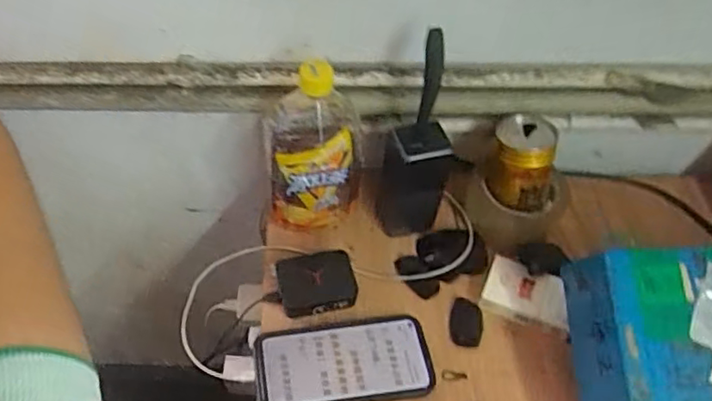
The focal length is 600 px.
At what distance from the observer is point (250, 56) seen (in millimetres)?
612

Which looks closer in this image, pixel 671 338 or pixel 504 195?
pixel 671 338

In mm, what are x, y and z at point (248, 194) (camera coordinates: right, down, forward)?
(-141, -7, 771)

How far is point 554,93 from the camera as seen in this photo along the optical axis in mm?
646

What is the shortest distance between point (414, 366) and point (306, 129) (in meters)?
0.267

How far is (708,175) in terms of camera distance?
2.586 feet

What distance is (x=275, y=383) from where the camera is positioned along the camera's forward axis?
54.6 cm

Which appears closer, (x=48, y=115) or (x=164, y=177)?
(x=48, y=115)

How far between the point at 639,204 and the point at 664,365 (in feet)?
0.962

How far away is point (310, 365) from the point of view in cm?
55.9

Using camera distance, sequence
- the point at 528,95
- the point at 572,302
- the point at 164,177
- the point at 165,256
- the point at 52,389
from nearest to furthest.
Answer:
the point at 52,389 < the point at 572,302 < the point at 528,95 < the point at 164,177 < the point at 165,256

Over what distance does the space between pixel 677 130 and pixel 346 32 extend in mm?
396

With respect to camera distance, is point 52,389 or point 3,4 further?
point 3,4

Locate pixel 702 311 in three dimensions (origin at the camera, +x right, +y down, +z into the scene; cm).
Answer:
(27.1, 8.9, 49.6)

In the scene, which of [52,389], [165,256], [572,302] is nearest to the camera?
[52,389]

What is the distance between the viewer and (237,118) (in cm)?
66.3

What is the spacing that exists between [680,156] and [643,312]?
343mm

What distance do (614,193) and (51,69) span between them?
63.6cm

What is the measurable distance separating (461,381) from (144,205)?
0.492m

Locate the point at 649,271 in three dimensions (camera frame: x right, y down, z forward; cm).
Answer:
(23.2, 5.7, 50.0)

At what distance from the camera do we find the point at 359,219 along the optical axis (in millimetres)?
657

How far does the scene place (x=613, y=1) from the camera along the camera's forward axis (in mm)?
631

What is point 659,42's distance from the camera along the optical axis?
0.678m
